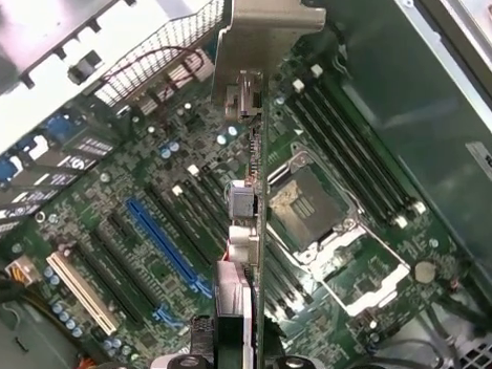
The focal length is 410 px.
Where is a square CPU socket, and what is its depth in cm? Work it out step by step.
Position in the image: (302, 207)
Endpoints: (283, 184), (324, 235)
Apparent size = √((324 − 283)² + (235 − 184)²) = 65 px
Physical size ≈ 5.8 cm
Depth = focal length × physical size ÷ apparent size = 410 × 5.8 ÷ 65 = 36.6 cm
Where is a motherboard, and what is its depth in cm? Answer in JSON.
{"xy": [123, 251], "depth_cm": 36.6}
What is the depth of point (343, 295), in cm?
37.0
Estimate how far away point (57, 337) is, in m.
0.356
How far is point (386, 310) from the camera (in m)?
0.373
